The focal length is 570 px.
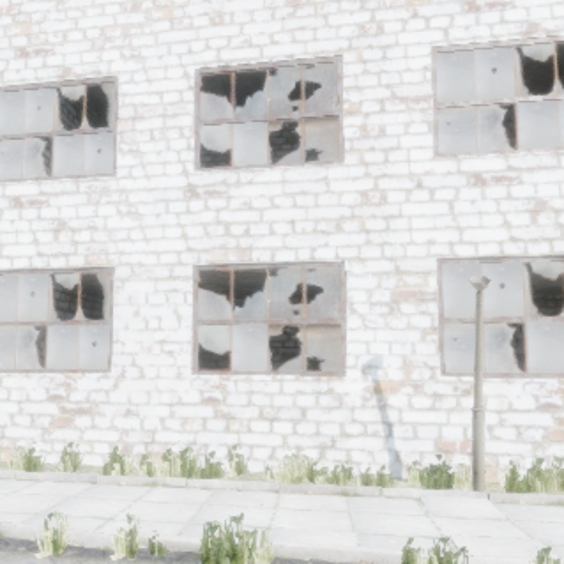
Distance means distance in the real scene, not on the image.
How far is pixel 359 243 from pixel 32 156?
9.74 meters

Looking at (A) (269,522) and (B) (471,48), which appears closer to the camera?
(A) (269,522)

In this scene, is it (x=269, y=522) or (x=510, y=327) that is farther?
(x=510, y=327)

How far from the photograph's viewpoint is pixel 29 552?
5.40 metres

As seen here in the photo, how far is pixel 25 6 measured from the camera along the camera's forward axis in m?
12.0

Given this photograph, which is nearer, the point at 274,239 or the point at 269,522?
the point at 269,522

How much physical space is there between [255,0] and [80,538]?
1035 cm

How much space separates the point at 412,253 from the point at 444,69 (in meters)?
10.9

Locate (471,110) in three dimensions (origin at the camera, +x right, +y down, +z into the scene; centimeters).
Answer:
(627, -576, 2071)

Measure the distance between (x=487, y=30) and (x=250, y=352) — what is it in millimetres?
12169

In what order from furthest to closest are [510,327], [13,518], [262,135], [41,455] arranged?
[262,135] → [510,327] → [41,455] → [13,518]

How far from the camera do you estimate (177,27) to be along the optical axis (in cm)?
1169

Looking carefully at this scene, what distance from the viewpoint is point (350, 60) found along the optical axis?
37.2 feet

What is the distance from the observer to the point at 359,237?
35.5ft

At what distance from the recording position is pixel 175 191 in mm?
11168

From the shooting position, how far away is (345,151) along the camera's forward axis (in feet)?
36.3

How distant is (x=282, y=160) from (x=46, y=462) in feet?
45.3

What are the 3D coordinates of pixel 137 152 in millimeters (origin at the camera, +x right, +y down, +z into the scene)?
(-2984, -2583, 11345)

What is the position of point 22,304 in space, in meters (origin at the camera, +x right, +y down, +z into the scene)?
(-6.91, 0.62, 14.21)

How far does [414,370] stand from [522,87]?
14.0 m

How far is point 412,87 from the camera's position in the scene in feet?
36.7

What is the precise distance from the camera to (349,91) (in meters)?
11.3

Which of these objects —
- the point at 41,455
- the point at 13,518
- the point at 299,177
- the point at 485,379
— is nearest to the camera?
the point at 13,518
